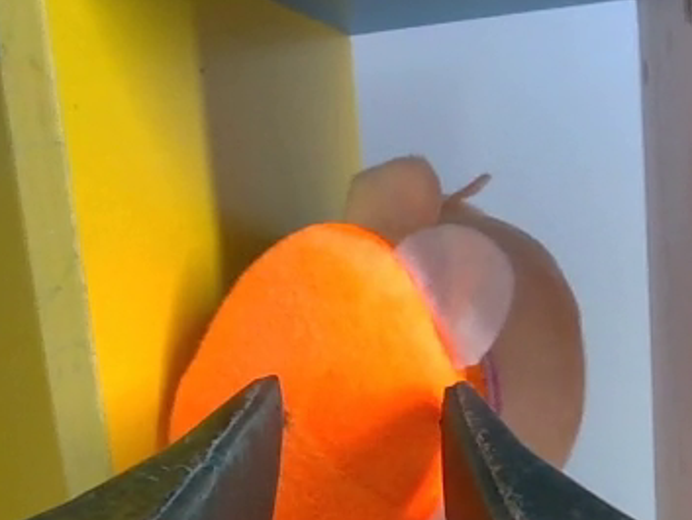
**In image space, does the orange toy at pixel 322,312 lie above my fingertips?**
Yes.

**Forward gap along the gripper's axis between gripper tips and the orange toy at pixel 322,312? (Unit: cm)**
About 1.7 cm.

